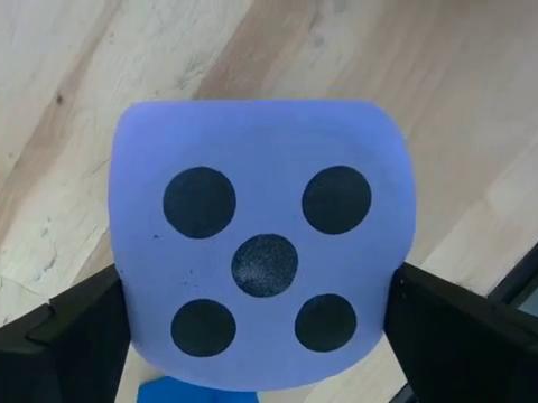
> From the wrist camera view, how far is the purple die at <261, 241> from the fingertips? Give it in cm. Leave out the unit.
2.2
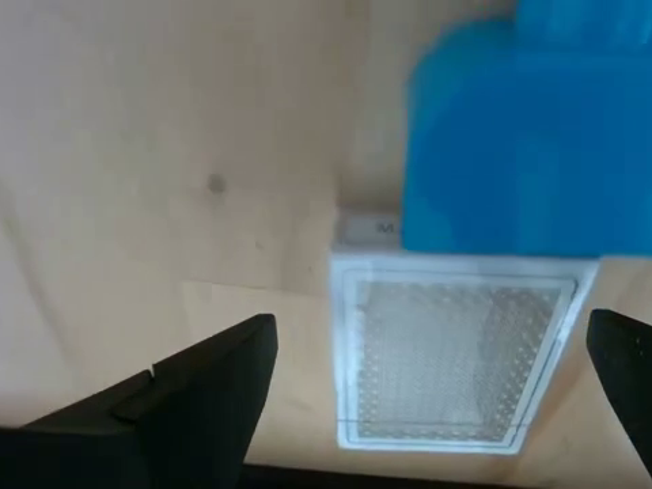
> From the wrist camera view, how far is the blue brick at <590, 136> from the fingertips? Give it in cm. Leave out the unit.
5.9
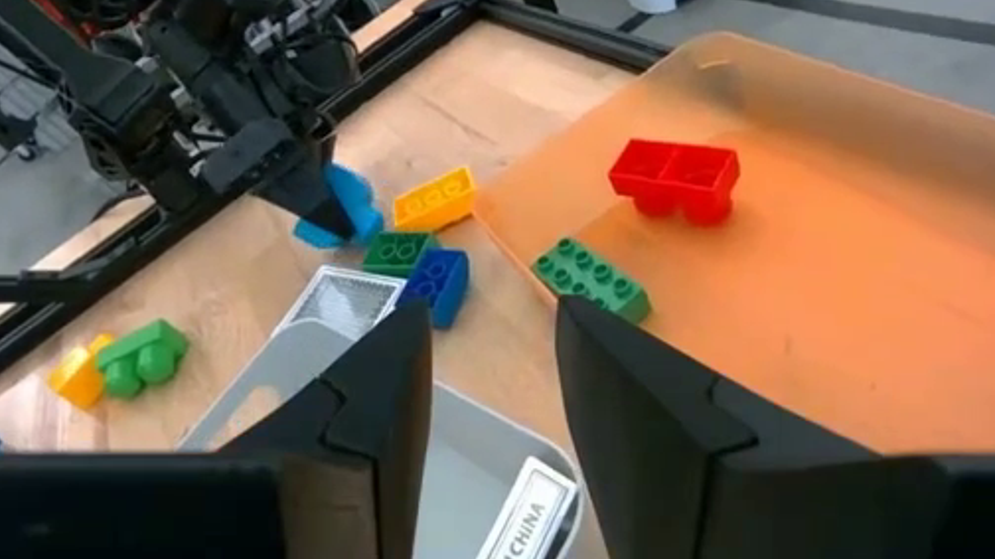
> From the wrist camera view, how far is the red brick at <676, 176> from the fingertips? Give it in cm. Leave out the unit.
28.2
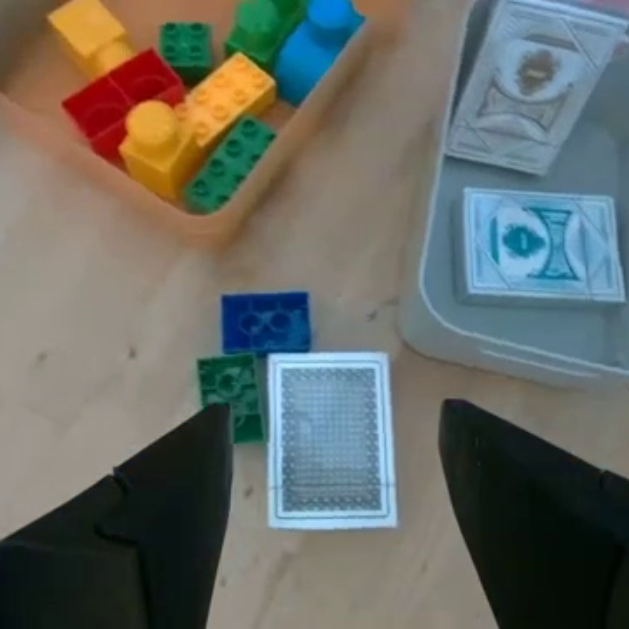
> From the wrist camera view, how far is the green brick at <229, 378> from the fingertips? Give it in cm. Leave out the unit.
19.4
